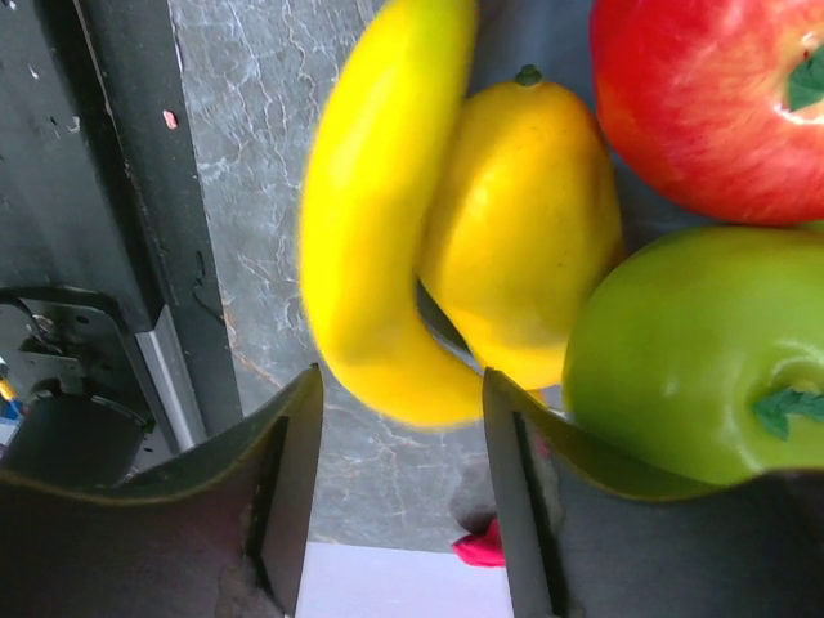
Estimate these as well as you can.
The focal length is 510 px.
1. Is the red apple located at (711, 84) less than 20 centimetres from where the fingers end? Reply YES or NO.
YES
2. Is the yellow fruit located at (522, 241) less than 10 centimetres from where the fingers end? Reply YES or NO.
YES
